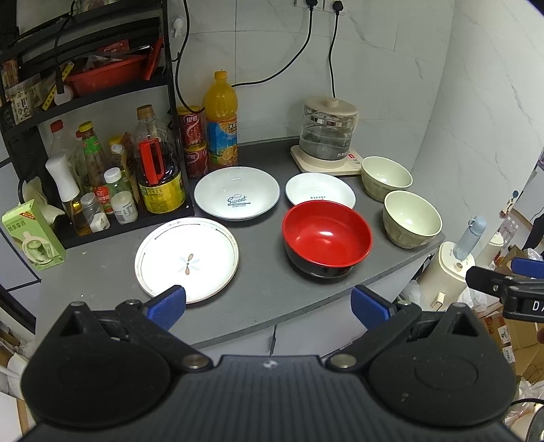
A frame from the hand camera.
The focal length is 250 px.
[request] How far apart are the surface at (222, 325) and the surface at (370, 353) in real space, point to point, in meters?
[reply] I get 0.369 meters.
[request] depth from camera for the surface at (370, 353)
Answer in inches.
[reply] It's about 2.4 inches away.
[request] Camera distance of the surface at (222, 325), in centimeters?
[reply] It's roughly 38.8 centimeters from the lens.
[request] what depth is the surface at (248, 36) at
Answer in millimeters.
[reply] Its depth is about 512 millimeters.
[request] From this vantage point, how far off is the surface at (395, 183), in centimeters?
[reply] Its depth is about 66.7 centimeters.
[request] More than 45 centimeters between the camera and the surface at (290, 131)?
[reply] Yep.
